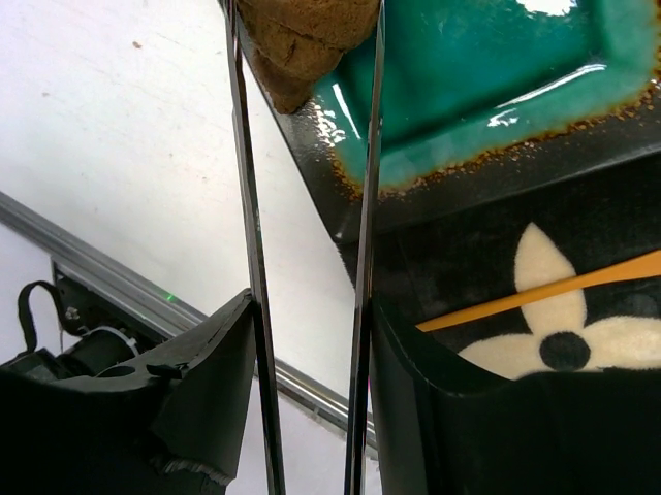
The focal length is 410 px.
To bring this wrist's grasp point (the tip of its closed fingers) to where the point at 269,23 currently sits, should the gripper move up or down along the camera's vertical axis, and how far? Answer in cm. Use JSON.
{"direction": "up", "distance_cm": 11.3}

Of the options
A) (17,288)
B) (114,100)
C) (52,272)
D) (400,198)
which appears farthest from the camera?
(17,288)

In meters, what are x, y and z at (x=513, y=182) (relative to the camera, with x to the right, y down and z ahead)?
(0.095, -0.037, 0.209)

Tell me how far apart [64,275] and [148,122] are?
238 millimetres

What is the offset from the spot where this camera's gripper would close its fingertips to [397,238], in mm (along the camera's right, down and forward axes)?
(49, -26, 113)

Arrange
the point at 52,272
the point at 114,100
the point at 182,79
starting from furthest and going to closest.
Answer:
1. the point at 52,272
2. the point at 114,100
3. the point at 182,79

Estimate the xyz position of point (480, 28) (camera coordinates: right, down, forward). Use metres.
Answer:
(0.073, -0.110, 0.196)

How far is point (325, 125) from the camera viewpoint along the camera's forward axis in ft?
0.79

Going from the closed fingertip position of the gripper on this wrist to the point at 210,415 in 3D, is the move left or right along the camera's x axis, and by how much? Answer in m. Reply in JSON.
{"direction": "left", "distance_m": 0.021}

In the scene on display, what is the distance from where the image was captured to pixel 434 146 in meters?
0.23

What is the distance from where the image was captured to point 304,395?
0.38 meters

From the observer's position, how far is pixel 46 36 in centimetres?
32.0

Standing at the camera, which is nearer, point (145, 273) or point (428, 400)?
point (428, 400)

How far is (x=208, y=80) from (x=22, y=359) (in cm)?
28.3

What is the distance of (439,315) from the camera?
0.899ft

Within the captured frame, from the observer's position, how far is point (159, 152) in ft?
1.07

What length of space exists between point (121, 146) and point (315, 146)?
7.62 inches

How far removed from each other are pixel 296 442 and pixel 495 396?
0.41 m

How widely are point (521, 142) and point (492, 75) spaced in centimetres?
3.7

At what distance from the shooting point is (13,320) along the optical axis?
53.5 centimetres

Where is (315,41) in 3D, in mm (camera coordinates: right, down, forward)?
(-7, -91, 173)

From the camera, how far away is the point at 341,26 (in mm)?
166

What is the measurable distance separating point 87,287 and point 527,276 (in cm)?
43.3

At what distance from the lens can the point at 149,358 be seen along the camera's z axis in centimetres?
8.4

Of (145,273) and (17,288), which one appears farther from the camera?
(17,288)

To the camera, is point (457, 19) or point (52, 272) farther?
point (52, 272)

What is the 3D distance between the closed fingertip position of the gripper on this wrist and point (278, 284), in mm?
188
